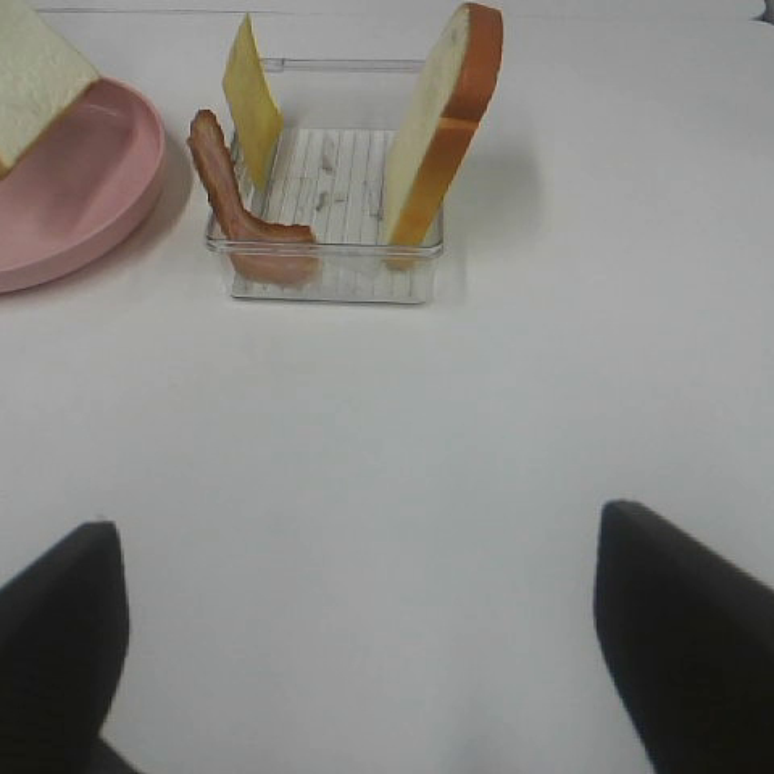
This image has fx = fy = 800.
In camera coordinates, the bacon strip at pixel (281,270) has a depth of 455 mm.
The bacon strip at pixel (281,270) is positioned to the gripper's left.
